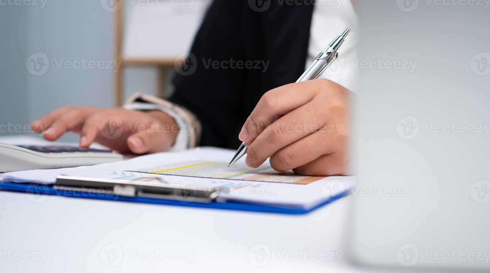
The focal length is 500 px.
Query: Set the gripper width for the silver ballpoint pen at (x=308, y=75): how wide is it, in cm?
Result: 1.1cm
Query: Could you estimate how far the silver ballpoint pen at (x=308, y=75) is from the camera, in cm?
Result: 41.7cm
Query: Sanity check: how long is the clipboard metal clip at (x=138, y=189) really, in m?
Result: 0.104m
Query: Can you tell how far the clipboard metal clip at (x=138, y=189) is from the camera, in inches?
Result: 12.1in
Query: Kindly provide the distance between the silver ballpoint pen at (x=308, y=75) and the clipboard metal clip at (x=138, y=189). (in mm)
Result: 182mm
